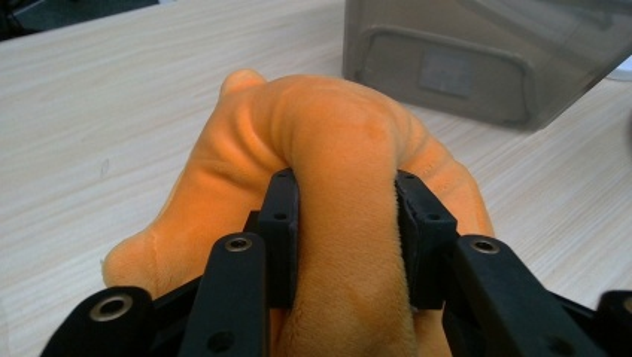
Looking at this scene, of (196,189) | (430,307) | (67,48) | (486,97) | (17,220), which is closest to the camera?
(430,307)

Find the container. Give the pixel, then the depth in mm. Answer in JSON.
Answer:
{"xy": [476, 67], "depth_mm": 262}

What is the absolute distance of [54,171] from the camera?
254 millimetres

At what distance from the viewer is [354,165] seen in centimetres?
9.3

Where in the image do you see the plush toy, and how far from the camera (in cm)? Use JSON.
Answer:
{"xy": [328, 127], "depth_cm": 10.3}

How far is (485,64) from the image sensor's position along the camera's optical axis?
258 mm

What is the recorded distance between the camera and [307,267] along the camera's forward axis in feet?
0.269

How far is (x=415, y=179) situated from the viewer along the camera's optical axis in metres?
0.099

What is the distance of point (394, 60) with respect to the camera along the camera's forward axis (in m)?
0.279

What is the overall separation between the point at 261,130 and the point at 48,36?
364mm

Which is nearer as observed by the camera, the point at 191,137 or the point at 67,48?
the point at 191,137

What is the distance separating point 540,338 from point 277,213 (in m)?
0.055

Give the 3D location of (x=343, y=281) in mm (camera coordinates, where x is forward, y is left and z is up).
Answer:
(78, -7, -25)

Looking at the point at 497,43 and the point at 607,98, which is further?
the point at 607,98

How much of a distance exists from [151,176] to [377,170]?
219mm

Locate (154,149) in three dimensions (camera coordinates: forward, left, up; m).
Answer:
(0.269, 0.135, 0.025)

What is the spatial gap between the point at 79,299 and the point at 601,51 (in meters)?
0.387

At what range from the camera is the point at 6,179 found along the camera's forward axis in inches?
9.75

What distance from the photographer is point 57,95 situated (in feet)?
0.978
